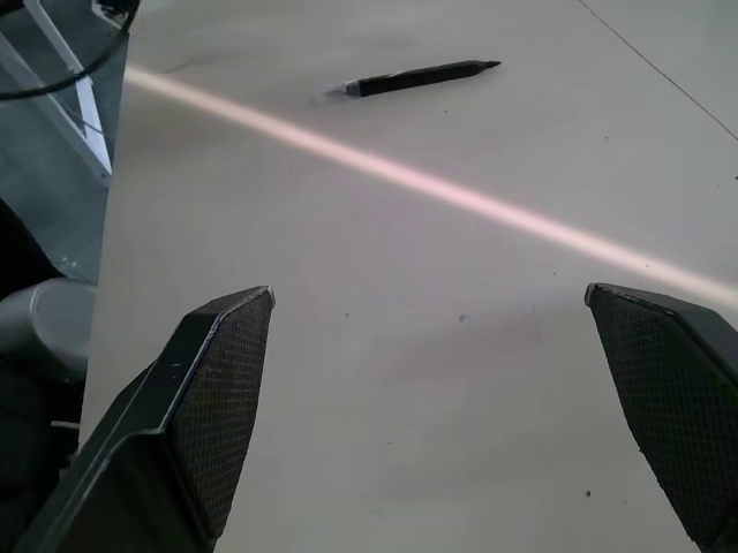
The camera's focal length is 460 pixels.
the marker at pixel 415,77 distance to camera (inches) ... 13.2
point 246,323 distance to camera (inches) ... 3.4
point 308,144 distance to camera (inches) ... 12.4
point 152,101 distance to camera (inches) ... 14.4
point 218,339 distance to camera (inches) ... 2.8
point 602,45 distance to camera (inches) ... 13.9
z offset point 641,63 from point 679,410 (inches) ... 10.5
